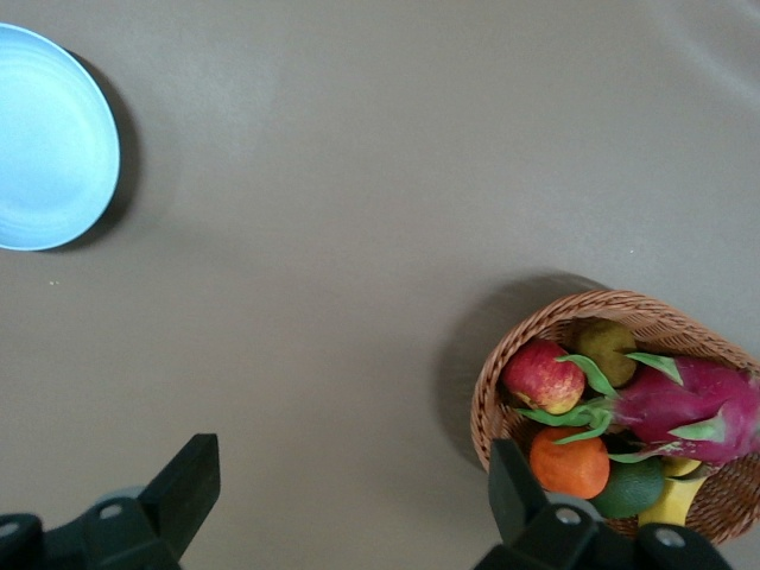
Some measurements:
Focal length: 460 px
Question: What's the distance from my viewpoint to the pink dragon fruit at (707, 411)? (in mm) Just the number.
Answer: 399

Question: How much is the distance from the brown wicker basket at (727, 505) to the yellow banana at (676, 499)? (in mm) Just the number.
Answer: 69

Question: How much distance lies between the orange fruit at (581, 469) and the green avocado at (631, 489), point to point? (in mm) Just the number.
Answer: 67

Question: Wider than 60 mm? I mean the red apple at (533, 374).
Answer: no

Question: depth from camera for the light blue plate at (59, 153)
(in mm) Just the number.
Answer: 438

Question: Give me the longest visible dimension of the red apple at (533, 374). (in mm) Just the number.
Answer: 70

